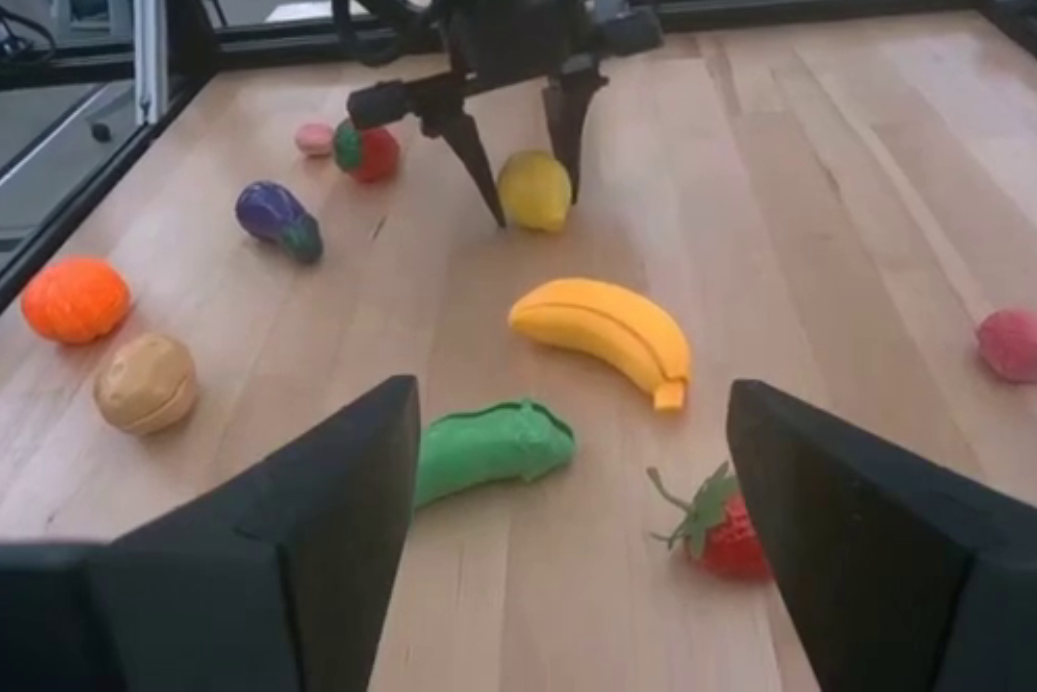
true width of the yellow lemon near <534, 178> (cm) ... 4.3
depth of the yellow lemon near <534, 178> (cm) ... 40.3
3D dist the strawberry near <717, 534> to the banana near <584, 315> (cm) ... 11.9
